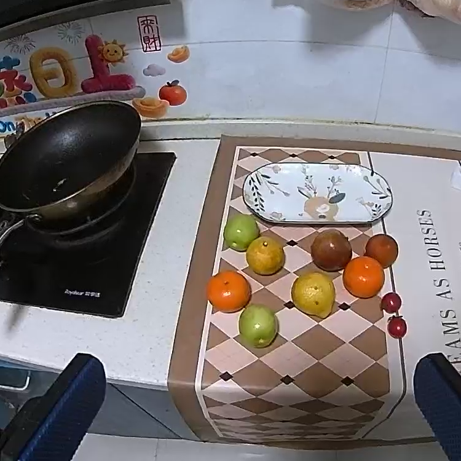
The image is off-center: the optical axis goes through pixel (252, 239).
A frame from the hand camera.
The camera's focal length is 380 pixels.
Q: Where in 3D space is the black wok, relative to the camera? Use the camera axes x right, y down, z forward and give the answer in centimetres.
A: (-40.2, -17.0, 70.4)
